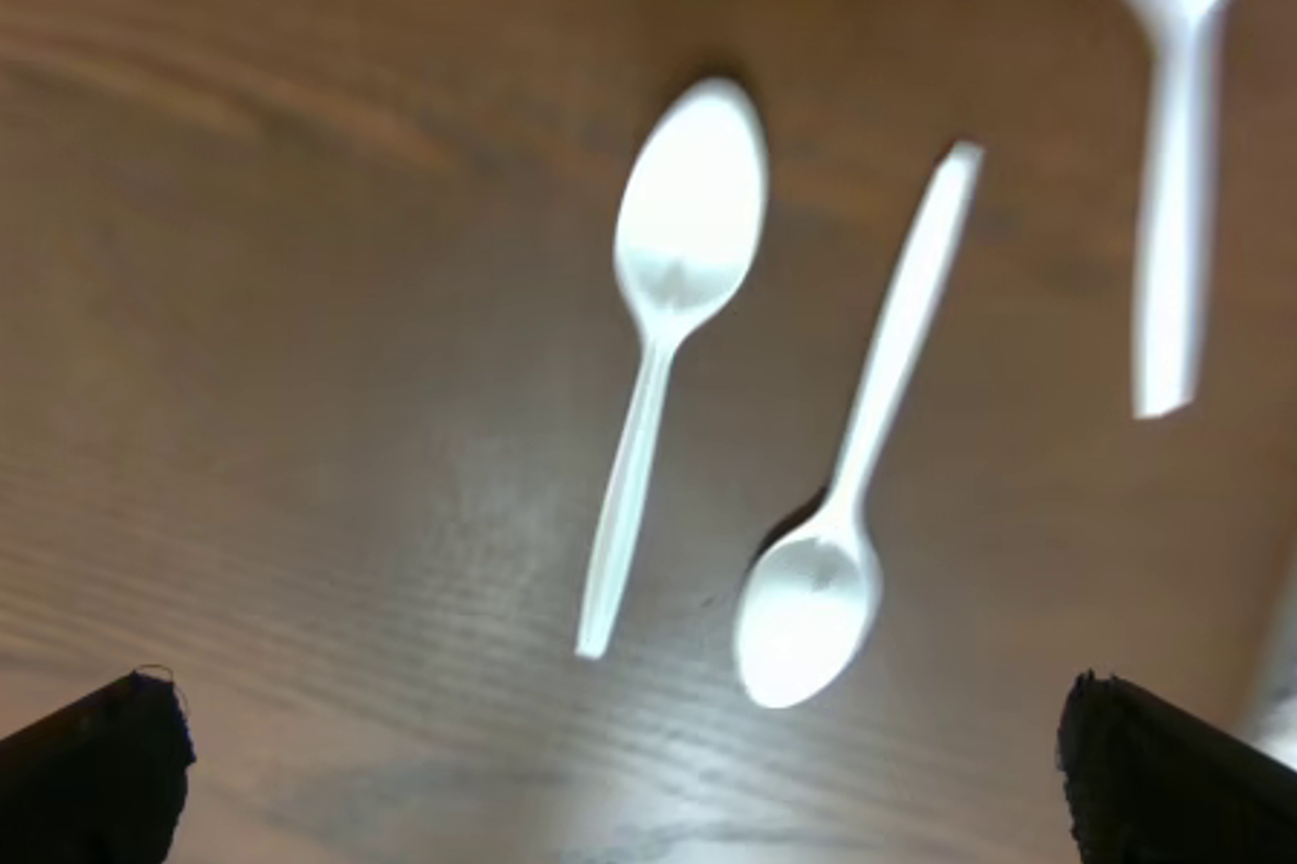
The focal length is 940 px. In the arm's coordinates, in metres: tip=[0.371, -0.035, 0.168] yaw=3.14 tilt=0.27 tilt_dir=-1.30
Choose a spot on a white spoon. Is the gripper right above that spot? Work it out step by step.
White spoon: at (694, 203)
Going straight down, the gripper lands at: (657, 393)
Error right in the image ≈ 0.010 m
Error up in the image ≈ 0.054 m
Image right, in the arm's axes = (cos(yaw), sin(yaw)) = (cos(3.14), sin(3.14)) = (-1.000, 0.002)
Image up, in the arm's axes = (-sin(yaw), cos(yaw)) = (-0.002, -1.000)
Move = error right × image right + error up × image up = 0.010 × (-1.000, 0.002) + 0.054 × (-0.002, -1.000) = (-0.010, -0.054) m
New position = tip + move = (0.371, -0.035) + (-0.010, -0.054) = (0.361, -0.089) m
Length of the move = √((-0.010)² + (-0.054)²) = 0.055 m
Lined up (within 0.02 m)? 0.055 ≥ 0.02, so no
